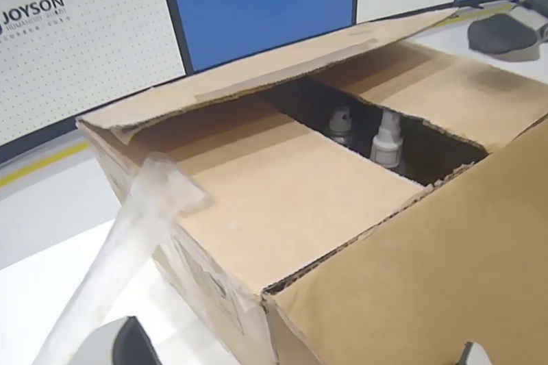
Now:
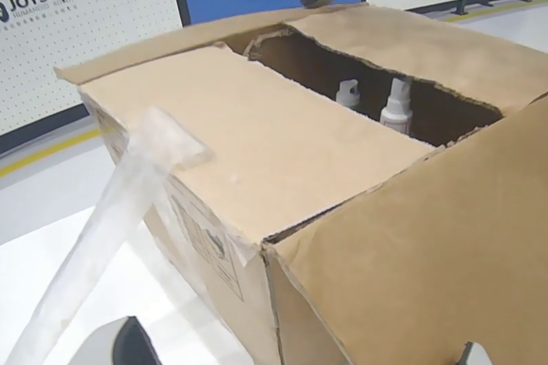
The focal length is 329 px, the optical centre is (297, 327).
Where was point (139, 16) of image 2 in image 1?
[132, 26]
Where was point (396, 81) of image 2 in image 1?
[386, 114]
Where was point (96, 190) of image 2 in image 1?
[92, 201]
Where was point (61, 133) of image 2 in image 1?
[56, 144]
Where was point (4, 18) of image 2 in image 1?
out of view
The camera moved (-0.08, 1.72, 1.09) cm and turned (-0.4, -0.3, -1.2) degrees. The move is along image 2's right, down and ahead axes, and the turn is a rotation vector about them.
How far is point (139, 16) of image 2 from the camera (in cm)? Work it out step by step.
In image 1: (132, 26)
Lens distortion: too large to triangulate
Depth ≈ 169.0 cm
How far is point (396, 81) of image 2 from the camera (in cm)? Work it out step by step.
In image 1: (386, 114)
Lens distortion: too large to triangulate
Depth ≈ 22.5 cm
